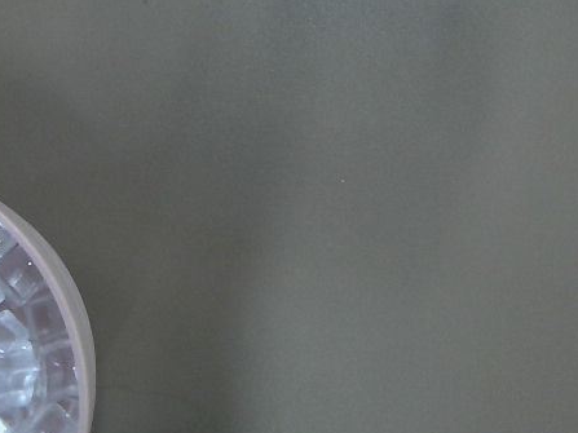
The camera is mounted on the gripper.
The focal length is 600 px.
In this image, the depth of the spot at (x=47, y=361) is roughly 275mm.
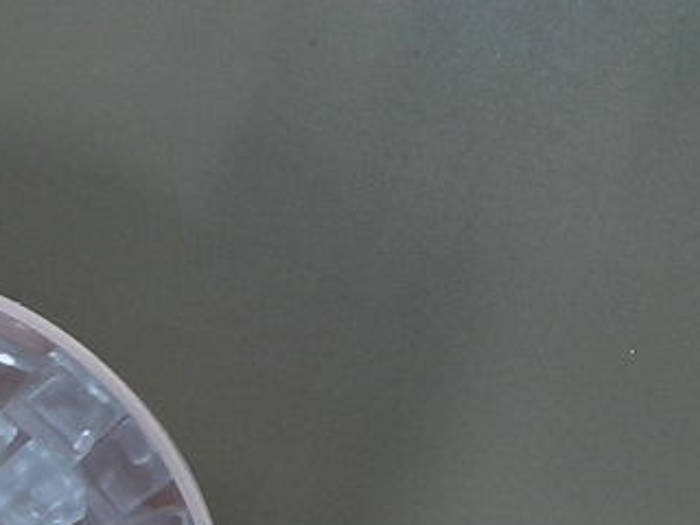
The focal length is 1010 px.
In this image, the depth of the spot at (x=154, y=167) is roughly 346mm.
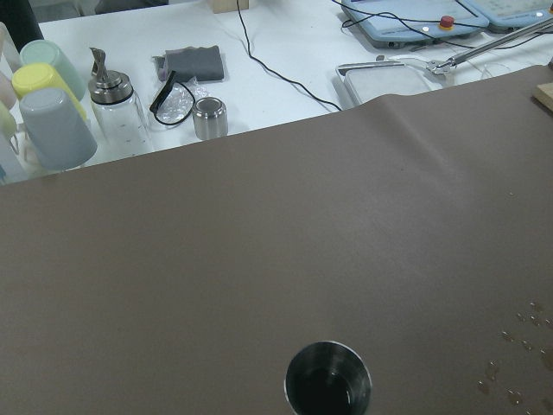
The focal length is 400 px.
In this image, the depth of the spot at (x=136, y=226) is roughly 430mm.
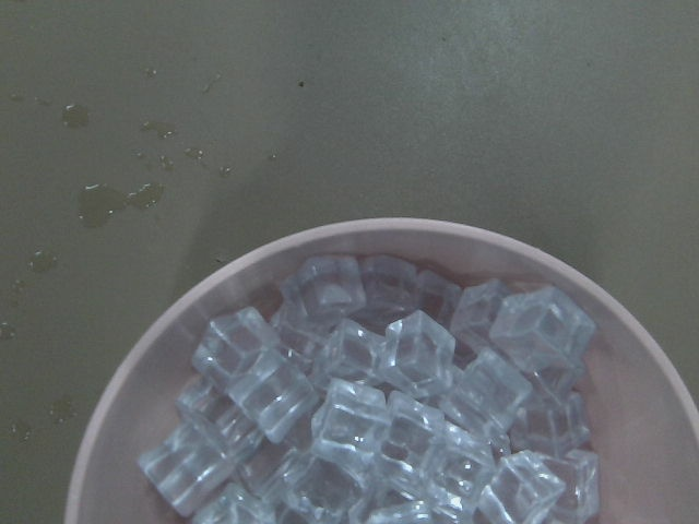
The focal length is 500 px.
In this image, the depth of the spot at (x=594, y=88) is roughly 251mm.
